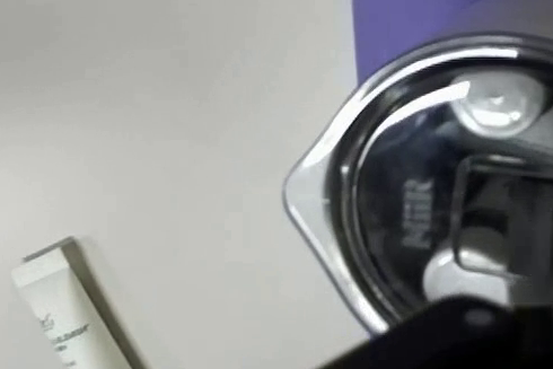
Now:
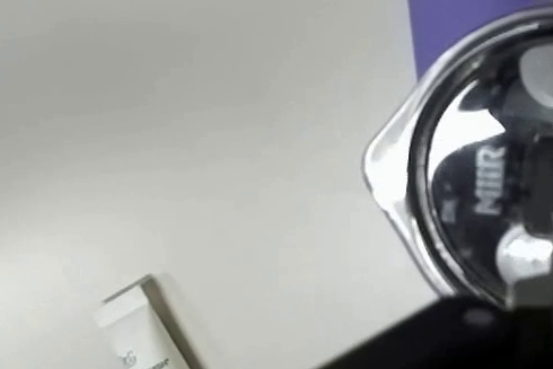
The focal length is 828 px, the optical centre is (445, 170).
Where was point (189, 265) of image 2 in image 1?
[111, 232]
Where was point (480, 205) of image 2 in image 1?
[408, 238]
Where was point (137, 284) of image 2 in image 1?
[57, 246]
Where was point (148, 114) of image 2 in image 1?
[70, 74]
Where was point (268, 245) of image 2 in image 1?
[195, 219]
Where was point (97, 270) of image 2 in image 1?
[16, 229]
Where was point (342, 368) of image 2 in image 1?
on the gripper
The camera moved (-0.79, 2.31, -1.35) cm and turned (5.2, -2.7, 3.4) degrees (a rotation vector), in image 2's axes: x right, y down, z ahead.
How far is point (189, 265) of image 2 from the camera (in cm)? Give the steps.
In image 1: (111, 232)
Lens distortion: small
With the camera's turn undone = (111, 232) rotated by (-5.2, 2.7, -3.4) degrees = (158, 325)
Disparity in y = 325 - 265 = 60 px
Pixels from centre = 325 - 170 = 155 px
Depth = (focal length · move down - pixels from centre · move ahead) / disparity = (828 · 2.31 - 155 · (-1.35)) / 60 = (1912.68 - (-209.25)) / 60 = 2121.93 / 60 = 35.4 cm
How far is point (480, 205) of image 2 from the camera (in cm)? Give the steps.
In image 1: (408, 238)
Lens distortion: small
With the camera's turn undone = (408, 238) rotated by (-5.2, 2.7, -3.4) degrees = (453, 315)
Disparity in y = 315 - 205 = 110 px
Pixels from centre = 315 - 170 = 145 px
Depth = (focal length · move down - pixels from centre · move ahead) / disparity = (828 · 2.31 - 145 · (-1.35)) / 110 = (1912.68 - (-195.75)) / 110 = 2108.43 / 110 = 19.2 cm
